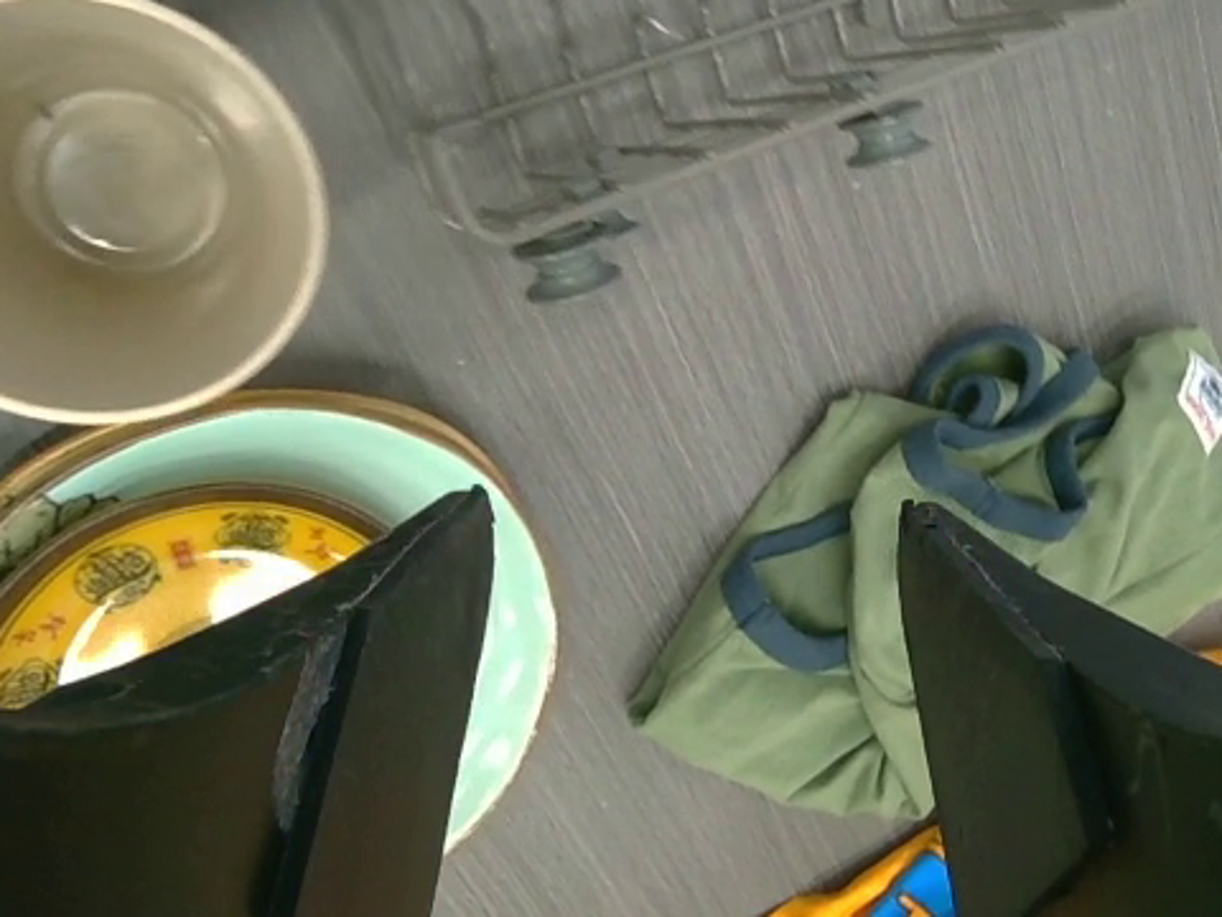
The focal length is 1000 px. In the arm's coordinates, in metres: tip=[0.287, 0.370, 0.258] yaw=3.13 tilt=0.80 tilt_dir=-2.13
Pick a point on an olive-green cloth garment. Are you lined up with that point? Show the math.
Olive-green cloth garment: at (1106, 472)
Going straight down, the gripper lands at: (389, 319)
Gap right in the image: about 0.316 m
Gap up in the image: about -0.084 m
Image right, in the arm's axes = (cos(yaw), sin(yaw)) = (cos(3.13), sin(3.13)) = (-1.000, 0.012)
Image up, in the arm's axes = (-sin(yaw), cos(yaw)) = (-0.012, -1.000)
Move = gap right * image right + gap up * image up = 0.316 * (-1.000, 0.012) + (-0.084) * (-0.012, -1.000) = (-0.315, 0.088) m
Goal = tip + move = (0.287, 0.370) + (-0.315, 0.088) = (-0.028, 0.458) m
Length of the move = sqrt((-0.315)^2 + 0.088^2) = 0.327 m
Lined up (within 0.02 m)? 0.327 >= 0.02, so no
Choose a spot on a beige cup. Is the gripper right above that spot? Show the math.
Beige cup: at (110, 217)
Going straight down, the gripper lands at: (389, 319)
Gap right in the image: about -0.082 m
Gap up in the image: about 0.037 m
Image right, in the arm's axes = (cos(yaw), sin(yaw)) = (cos(3.13), sin(3.13)) = (-1.000, 0.012)
Image up, in the arm's axes = (-sin(yaw), cos(yaw)) = (-0.012, -1.000)
Move = gap right * image right + gap up * image up = -0.082 * (-1.000, 0.012) + 0.037 * (-0.012, -1.000) = (0.082, -0.038) m
Goal = tip + move = (0.287, 0.370) + (0.082, -0.038) = (0.369, 0.332) m
Length of the move = sqrt(0.082^2 + (-0.038)^2) = 0.090 m
Lined up (within 0.02 m)? 0.090 >= 0.02, so no
